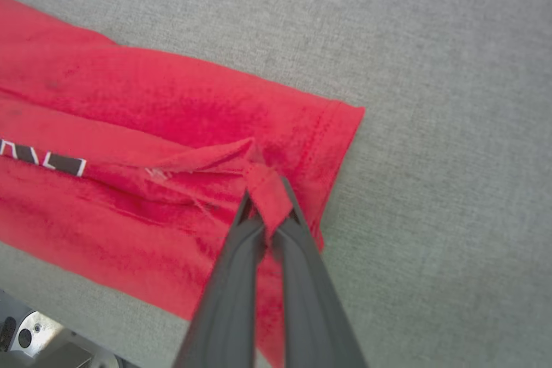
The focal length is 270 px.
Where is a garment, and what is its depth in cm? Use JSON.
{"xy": [160, 132], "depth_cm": 15.4}
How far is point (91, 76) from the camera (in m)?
0.157
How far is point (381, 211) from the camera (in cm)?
13.8
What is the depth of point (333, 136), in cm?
13.7
